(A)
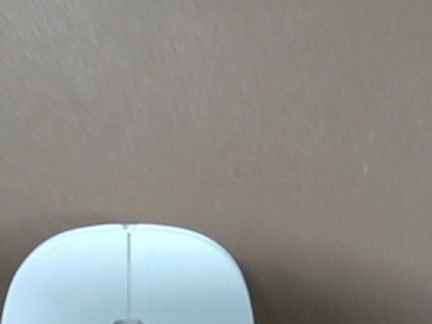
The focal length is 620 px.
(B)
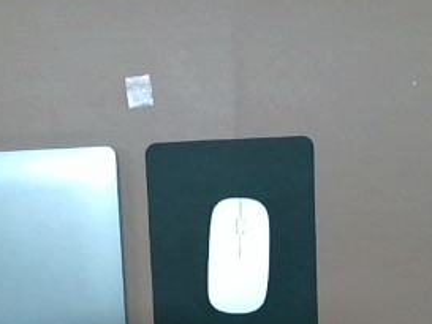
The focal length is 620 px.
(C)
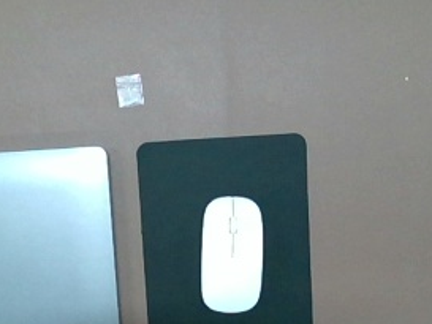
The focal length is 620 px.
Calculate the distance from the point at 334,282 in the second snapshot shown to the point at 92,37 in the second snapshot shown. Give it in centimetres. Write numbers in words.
thirty-three centimetres
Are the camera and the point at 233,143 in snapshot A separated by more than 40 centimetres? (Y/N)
N
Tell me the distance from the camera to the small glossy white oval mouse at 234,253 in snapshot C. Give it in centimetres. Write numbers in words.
sixty centimetres
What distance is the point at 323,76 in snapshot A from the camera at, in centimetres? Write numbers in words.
sixteen centimetres
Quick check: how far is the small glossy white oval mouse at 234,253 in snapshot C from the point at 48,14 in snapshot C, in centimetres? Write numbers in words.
twenty-nine centimetres
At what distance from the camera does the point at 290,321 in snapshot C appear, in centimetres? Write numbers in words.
sixty centimetres
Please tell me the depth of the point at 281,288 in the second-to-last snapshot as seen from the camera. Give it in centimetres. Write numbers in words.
sixty centimetres
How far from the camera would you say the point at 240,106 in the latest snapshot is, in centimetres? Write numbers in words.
sixty centimetres
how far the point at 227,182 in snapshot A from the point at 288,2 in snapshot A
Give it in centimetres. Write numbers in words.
five centimetres
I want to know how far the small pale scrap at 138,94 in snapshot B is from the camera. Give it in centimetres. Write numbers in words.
sixty centimetres
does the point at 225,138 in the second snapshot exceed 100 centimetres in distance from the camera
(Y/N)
N
